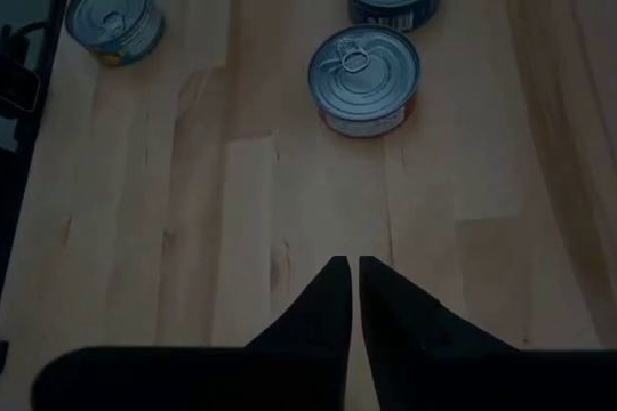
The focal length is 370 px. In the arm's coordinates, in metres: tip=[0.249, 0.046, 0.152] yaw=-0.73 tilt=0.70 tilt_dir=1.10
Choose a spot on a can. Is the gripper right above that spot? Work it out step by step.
Can: at (366, 62)
Spot straight below the gripper: (380, 304)
Gap right in the image: about -0.001 m
Gap up in the image: about 0.179 m
Image right, in the arm's axes = (cos(yaw), sin(yaw)) = (cos(-0.73), sin(-0.73)) = (0.745, -0.667)
Image up, in the arm's axes = (-sin(yaw), cos(yaw)) = (0.667, 0.745)
Move = gap right * image right + gap up * image up = -0.001 * (0.745, -0.667) + 0.179 * (0.667, 0.745) = (0.119, 0.134) m
New position = tip + move = (0.249, 0.046) + (0.119, 0.134) = (0.368, 0.180) m
Distance to move = sqrt(0.119^2 + 0.134^2) = 0.179 m
Lined up (within 0.02 m)? 0.179 >= 0.02, so no
